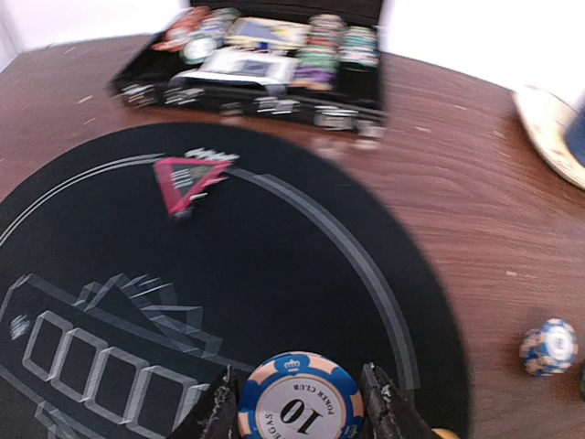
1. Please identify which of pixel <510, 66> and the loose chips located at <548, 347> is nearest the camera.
the loose chips located at <548, 347>
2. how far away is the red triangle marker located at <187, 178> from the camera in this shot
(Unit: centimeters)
23.9 centimeters
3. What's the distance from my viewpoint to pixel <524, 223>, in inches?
9.9 inches
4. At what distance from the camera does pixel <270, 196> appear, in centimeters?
24.7 centimeters
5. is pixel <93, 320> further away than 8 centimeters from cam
yes
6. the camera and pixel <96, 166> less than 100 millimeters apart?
no
